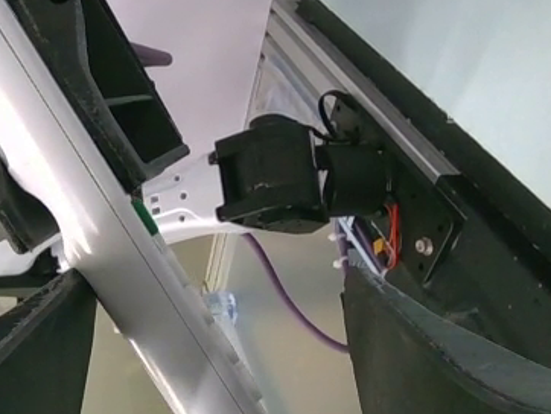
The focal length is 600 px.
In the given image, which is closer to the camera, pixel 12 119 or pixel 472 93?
pixel 12 119

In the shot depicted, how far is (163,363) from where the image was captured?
134 mm

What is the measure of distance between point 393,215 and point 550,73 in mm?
174

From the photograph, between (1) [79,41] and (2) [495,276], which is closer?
(1) [79,41]

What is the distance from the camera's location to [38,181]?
13.0cm

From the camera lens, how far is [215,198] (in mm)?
477

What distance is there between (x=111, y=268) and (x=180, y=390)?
0.03 meters

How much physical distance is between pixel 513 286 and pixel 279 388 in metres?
0.45

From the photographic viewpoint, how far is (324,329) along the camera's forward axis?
2.148 ft

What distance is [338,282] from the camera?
620 millimetres

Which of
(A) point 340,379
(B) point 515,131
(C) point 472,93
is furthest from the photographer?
(A) point 340,379

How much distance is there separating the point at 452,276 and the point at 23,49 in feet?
1.29

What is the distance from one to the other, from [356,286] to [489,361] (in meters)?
0.05

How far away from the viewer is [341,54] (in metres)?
0.61

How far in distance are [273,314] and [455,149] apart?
1.320ft

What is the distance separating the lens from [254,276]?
84.3cm

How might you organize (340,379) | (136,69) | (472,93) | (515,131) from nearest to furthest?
(136,69), (515,131), (472,93), (340,379)

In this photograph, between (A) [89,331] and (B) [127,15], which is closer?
(A) [89,331]

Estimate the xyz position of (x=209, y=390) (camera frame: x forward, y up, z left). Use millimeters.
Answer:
(136, -42, 15)

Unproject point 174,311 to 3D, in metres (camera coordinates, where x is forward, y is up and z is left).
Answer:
(0.132, -0.023, 0.023)

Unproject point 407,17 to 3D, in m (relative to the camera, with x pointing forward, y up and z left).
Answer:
(0.499, 0.156, -0.107)

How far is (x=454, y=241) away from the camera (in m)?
0.45

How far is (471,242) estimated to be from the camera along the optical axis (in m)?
0.44
